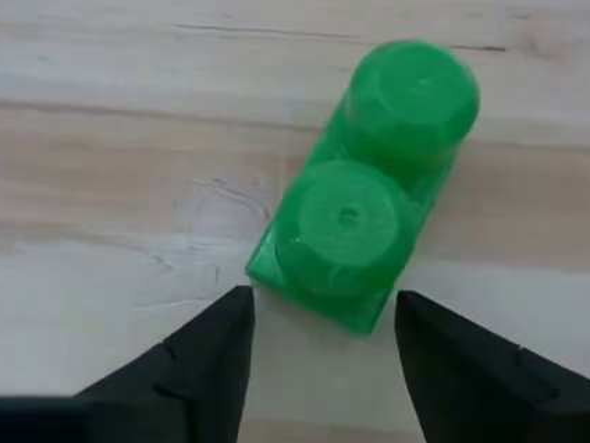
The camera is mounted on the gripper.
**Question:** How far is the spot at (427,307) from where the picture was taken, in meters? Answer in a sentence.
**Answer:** In this image, the depth of the spot at (427,307) is roughly 0.094 m.

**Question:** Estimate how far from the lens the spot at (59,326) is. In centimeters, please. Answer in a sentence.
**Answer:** The camera is separated from the spot at (59,326) by 11.5 cm.

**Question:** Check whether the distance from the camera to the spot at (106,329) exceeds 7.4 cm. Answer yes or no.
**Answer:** yes

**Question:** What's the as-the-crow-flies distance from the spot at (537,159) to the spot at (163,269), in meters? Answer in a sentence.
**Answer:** The distance from the spot at (537,159) to the spot at (163,269) is 0.109 m.

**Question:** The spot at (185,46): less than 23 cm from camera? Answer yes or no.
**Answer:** yes

